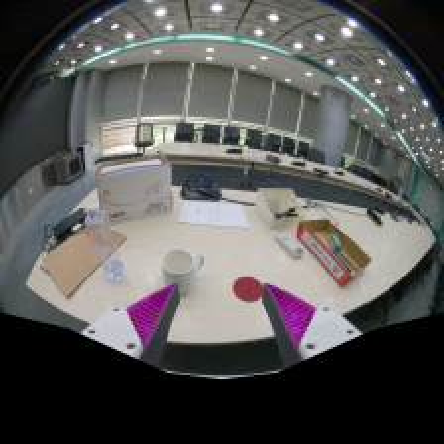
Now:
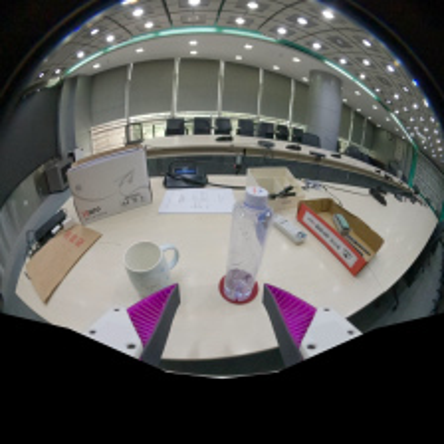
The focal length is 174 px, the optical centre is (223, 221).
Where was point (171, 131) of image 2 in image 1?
[181, 136]
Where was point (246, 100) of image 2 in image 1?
[256, 110]
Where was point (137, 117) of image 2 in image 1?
[148, 118]
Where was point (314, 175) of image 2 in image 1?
[316, 192]
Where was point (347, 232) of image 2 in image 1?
[339, 250]
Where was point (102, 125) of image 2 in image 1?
[112, 122]
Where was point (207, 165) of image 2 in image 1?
[215, 174]
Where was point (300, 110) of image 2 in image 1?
[308, 123]
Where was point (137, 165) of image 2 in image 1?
[163, 178]
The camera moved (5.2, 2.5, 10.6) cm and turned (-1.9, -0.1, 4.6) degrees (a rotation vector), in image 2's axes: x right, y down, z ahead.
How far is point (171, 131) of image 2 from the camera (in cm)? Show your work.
Match in image 1: (181, 136)
Lens distortion: too large to triangulate
Depth by eye ≈ 388.2 cm
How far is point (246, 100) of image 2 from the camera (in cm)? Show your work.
Match in image 1: (256, 110)
Lens distortion: too large to triangulate
Depth by eye ≈ 437.0 cm
